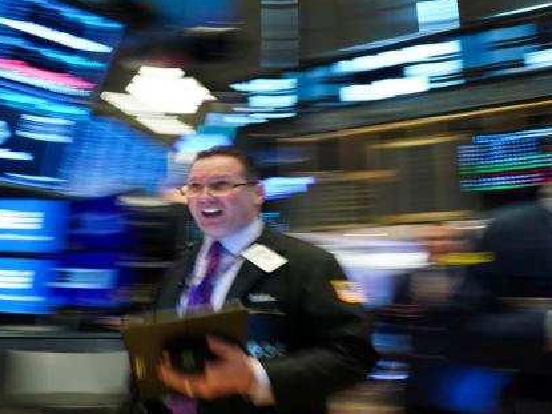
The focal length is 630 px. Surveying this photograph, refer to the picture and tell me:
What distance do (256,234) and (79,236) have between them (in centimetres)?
290

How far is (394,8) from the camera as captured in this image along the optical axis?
7725mm

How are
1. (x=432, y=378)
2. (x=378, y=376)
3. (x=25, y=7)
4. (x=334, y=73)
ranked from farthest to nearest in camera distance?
(x=334, y=73)
(x=378, y=376)
(x=25, y=7)
(x=432, y=378)

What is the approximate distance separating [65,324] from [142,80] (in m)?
2.43

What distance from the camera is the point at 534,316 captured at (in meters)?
1.25

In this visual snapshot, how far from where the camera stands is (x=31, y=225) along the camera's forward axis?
4.09m

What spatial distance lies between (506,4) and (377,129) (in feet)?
6.13

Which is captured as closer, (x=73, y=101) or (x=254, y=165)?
(x=254, y=165)

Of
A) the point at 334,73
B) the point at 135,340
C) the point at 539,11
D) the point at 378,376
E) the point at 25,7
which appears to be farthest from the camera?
the point at 334,73

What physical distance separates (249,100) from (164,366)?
21.1ft

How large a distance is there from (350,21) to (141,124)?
12.0ft

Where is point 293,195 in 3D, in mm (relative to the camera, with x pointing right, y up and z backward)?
(204, 148, -7708)

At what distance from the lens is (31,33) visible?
3.95 meters

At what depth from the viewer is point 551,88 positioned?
6.18 m

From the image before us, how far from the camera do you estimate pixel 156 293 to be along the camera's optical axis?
2033 mm

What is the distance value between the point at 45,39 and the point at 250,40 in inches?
165

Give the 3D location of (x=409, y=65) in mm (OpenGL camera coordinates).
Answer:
(1476, 1578, -7110)

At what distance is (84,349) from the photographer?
385 centimetres

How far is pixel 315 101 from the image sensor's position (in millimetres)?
7709

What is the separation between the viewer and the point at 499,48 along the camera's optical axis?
21.7 ft

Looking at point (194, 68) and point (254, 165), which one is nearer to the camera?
point (254, 165)

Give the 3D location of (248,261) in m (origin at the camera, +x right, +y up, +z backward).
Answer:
(-0.08, -0.15, -1.73)

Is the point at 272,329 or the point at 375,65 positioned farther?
the point at 375,65
